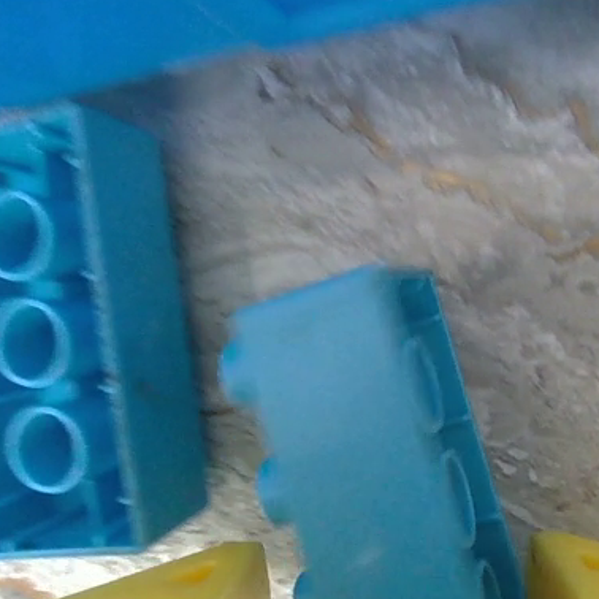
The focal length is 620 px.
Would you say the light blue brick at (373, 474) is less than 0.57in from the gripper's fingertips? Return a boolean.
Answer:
False
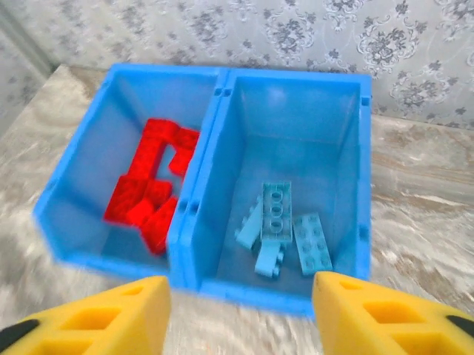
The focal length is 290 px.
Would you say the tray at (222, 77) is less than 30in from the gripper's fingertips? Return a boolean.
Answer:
True
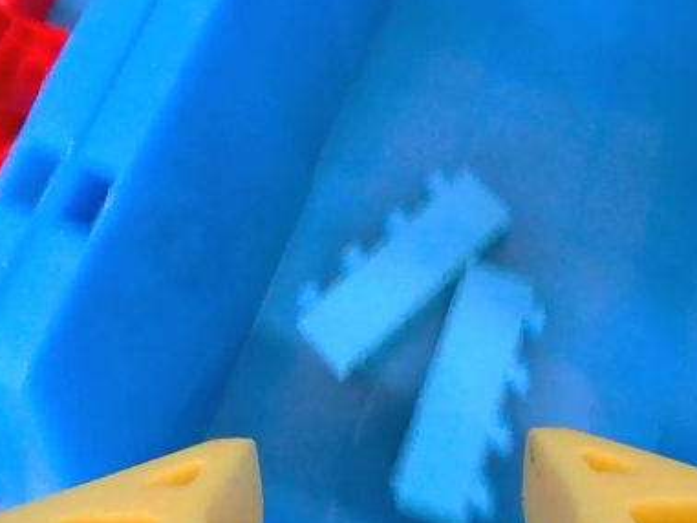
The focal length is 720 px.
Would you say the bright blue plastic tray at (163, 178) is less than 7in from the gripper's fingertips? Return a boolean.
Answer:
True
